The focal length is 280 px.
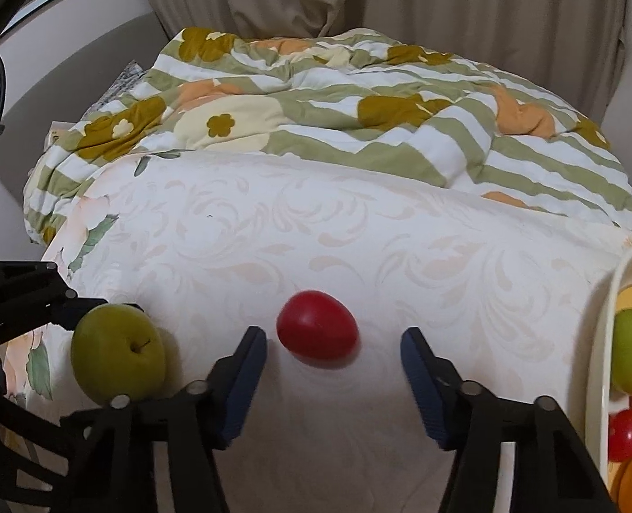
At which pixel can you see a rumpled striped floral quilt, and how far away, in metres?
(332, 104), 0.533 metres

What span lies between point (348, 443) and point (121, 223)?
0.230 metres

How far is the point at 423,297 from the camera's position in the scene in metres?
0.131

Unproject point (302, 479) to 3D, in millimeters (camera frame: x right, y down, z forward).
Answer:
(-7, 97, 93)

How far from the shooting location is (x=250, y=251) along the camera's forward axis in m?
0.159

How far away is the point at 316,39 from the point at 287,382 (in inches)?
44.12

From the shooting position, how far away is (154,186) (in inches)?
8.25

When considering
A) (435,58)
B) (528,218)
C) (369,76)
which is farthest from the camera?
(435,58)

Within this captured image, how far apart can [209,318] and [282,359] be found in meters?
0.047

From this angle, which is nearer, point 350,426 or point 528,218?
point 350,426

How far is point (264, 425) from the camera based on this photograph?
0.108m

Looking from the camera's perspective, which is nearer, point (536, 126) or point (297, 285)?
point (297, 285)

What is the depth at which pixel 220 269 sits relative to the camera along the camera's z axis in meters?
0.155

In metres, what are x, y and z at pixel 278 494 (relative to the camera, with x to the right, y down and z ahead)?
(-0.019, 0.106, 0.089)

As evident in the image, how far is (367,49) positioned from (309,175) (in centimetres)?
83.0

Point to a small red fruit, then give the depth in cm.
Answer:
(317, 334), 10.8 cm

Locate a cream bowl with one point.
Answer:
[603,338]

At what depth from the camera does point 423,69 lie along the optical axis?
0.655 meters

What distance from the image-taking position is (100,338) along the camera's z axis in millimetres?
89

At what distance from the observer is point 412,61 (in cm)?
70.4
